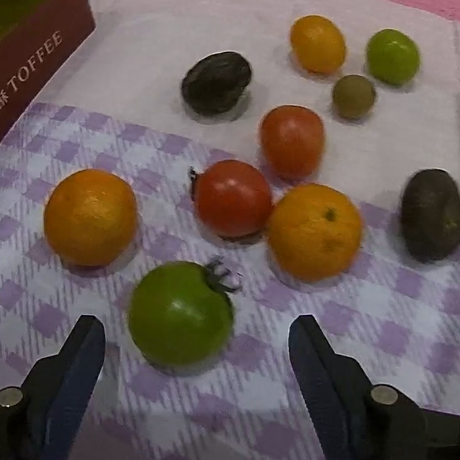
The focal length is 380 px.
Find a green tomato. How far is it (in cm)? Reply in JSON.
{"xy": [180, 321], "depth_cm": 11.4}
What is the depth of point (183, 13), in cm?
26.4
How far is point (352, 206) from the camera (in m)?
0.135
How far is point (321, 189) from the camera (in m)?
0.138
